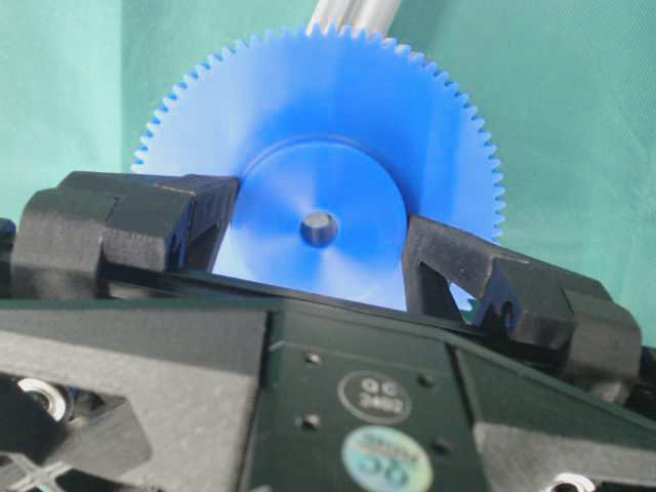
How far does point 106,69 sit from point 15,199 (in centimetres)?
6.7

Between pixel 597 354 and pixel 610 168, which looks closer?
pixel 597 354

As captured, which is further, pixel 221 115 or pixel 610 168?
pixel 610 168

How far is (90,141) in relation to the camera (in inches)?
10.48

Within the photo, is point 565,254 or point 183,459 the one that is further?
point 565,254

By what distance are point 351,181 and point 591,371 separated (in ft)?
0.257

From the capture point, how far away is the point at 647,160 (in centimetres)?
26.4

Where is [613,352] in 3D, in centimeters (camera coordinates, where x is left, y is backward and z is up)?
(-5.2, -11.8, -1.7)

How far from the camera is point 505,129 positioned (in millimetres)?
260

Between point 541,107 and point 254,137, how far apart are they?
0.443ft

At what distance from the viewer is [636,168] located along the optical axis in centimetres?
26.4

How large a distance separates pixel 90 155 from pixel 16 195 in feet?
0.119

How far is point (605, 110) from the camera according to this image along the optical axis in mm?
258

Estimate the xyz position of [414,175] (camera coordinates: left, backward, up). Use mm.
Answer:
(-24, -177, 21)

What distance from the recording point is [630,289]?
0.911 ft

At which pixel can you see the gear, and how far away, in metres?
[318, 174], 0.172 metres

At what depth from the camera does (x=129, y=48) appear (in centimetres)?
25.5

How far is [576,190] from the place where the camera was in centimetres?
26.7
